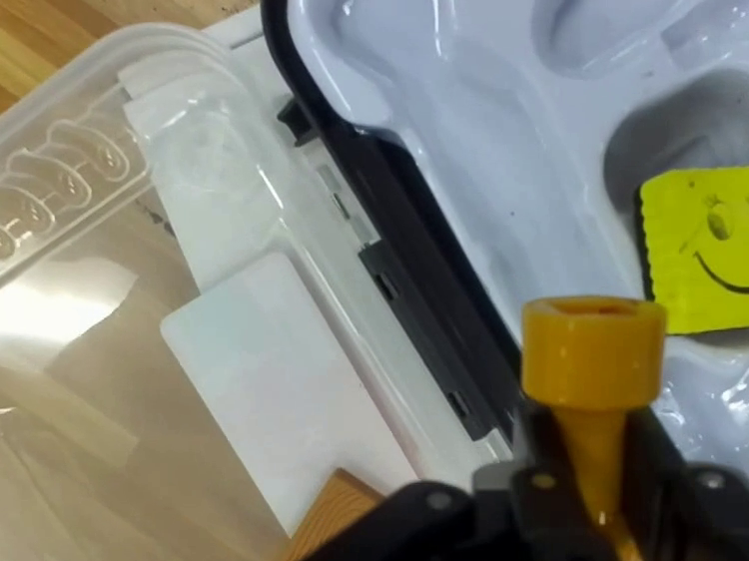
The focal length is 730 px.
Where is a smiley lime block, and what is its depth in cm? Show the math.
Position in the image: (723, 216)
Opposite edges: (721, 168), (738, 327)
Apparent size = sqrt((738 - 721)**2 + (327 - 168)**2) = 160 px
True size ~ 5.0 cm
Depth = focal length * true size / apparent size = 730 * 5.0 / 160 = 22.8 cm
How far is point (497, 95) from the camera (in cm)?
24.7
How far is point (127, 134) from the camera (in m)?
0.293
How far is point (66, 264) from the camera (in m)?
0.319
